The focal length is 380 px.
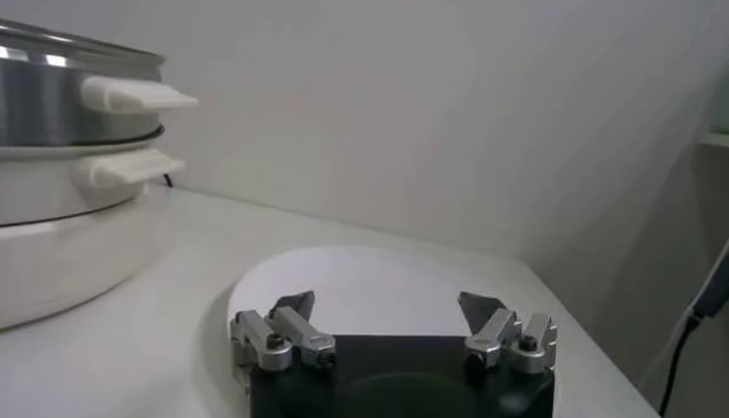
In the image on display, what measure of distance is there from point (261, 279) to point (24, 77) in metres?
0.24

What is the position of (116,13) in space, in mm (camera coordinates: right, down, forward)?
(-390, -308, 601)

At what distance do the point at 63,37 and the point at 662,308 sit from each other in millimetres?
939

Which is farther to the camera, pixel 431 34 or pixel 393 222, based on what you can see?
pixel 393 222

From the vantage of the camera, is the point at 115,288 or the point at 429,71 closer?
the point at 115,288

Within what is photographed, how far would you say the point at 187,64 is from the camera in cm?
61.7

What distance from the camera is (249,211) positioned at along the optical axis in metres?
0.64

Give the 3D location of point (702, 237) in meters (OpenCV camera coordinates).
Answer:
(0.602, 0.051, 0.661)

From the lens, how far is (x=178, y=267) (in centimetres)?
43.2

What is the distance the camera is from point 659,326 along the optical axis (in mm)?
715

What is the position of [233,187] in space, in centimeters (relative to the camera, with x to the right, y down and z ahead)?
(-22.9, -3.8, 66.8)

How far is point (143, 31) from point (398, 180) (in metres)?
0.47

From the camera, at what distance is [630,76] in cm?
58.6

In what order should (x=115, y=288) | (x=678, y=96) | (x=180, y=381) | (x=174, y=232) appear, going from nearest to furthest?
1. (x=180, y=381)
2. (x=115, y=288)
3. (x=174, y=232)
4. (x=678, y=96)

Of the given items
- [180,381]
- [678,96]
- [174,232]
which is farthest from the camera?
[678,96]

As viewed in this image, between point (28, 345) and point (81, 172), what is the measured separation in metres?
0.14

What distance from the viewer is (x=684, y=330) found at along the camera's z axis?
51.3 centimetres

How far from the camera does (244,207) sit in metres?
0.65

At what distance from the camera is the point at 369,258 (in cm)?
48.5

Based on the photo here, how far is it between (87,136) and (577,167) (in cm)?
66.4

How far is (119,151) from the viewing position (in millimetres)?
323

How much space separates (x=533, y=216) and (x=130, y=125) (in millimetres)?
603
